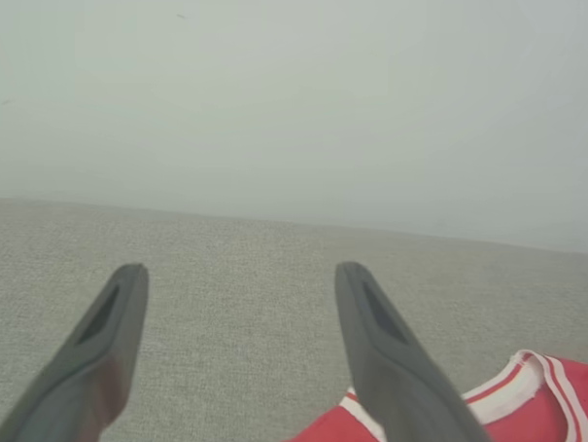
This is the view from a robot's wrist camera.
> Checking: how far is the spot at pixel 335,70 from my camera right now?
Its depth is about 57.1cm.
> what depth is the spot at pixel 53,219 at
About 42.3cm from the camera.
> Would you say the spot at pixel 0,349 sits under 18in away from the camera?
yep
